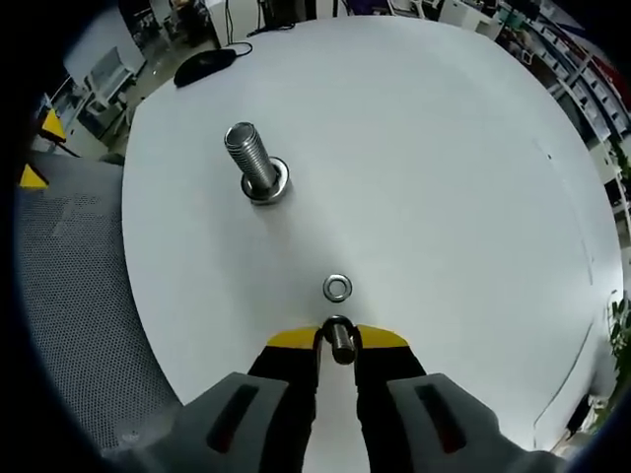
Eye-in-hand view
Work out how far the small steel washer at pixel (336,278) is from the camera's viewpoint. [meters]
0.140 m.
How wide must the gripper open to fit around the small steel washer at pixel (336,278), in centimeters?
1.9 cm.
